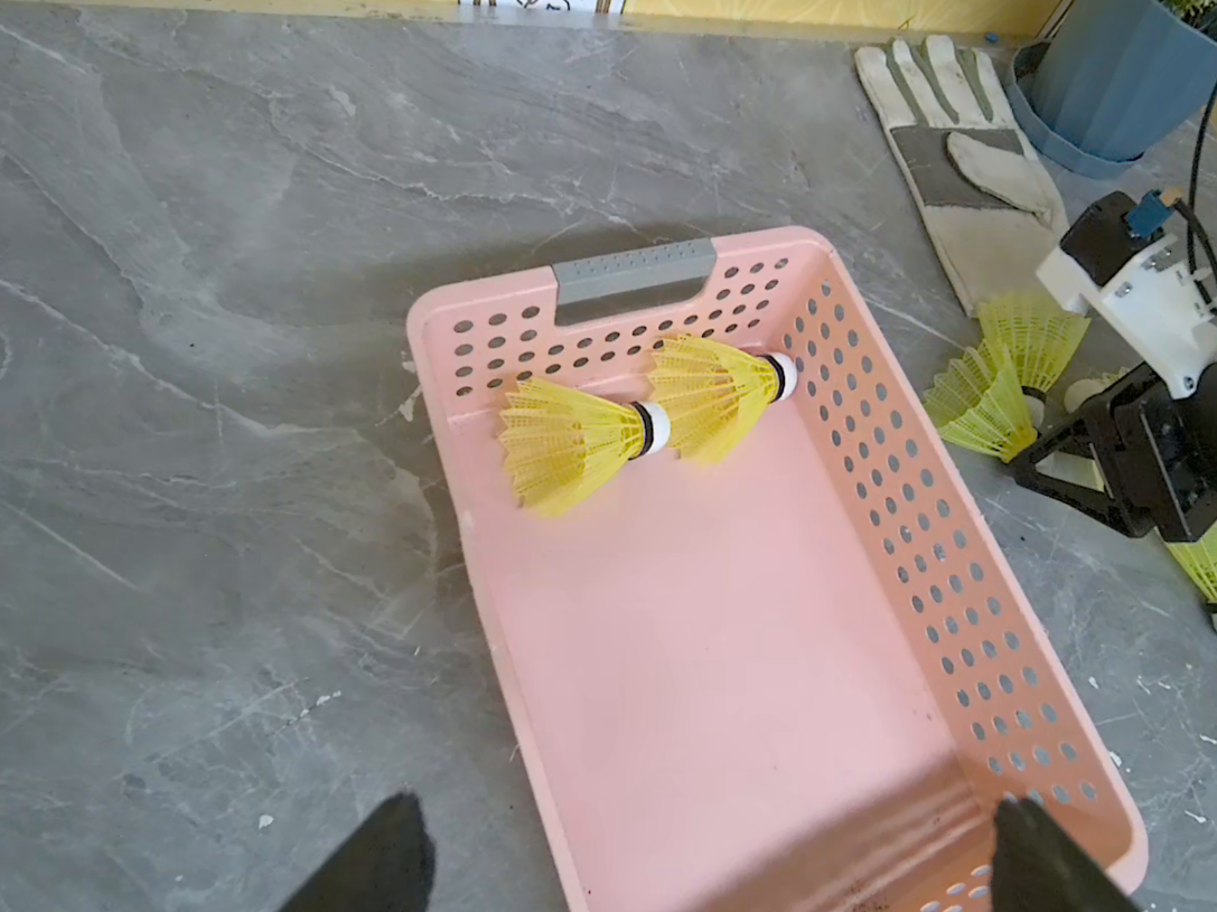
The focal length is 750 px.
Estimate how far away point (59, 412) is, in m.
0.32
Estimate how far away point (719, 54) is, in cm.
55.7
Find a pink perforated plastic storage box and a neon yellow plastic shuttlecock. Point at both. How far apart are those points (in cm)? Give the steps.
Pink perforated plastic storage box: pixel (784, 680), depth ≈ 35.8 cm
Neon yellow plastic shuttlecock: pixel (574, 433), depth ≈ 33.3 cm
Gap across the image ≈ 14.7 cm
Depth gap = 35.8 − 33.3 = 2.5 cm
Straight-line distance = √(gap across the image² + depth gap²) = √(14.7² + 2.5²) = 14.9 cm
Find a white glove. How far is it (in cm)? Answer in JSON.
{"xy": [977, 177], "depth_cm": 56.4}
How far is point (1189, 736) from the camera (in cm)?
41.0
